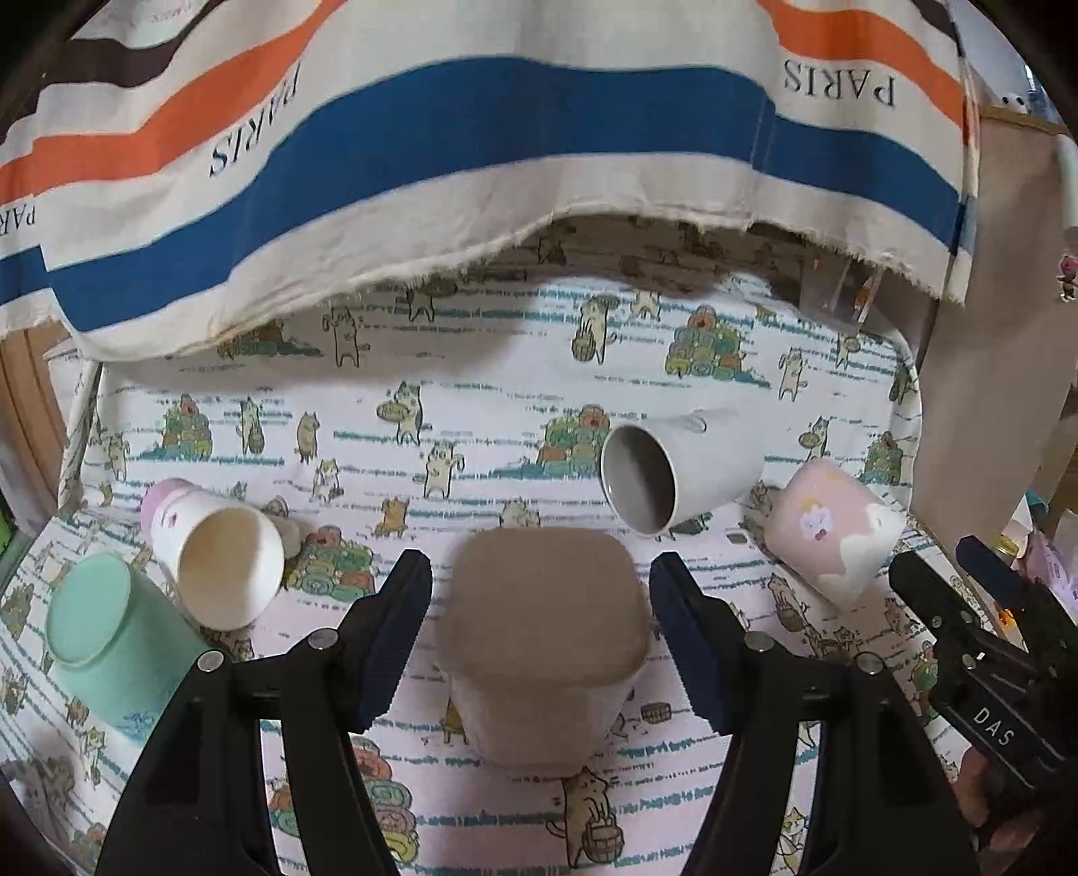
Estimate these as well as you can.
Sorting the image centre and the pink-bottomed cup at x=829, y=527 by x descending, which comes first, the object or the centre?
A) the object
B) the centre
A
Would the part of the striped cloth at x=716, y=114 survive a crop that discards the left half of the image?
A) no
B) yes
B
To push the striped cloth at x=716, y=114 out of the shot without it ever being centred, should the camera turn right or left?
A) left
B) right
A
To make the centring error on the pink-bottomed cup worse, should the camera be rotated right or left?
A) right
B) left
B
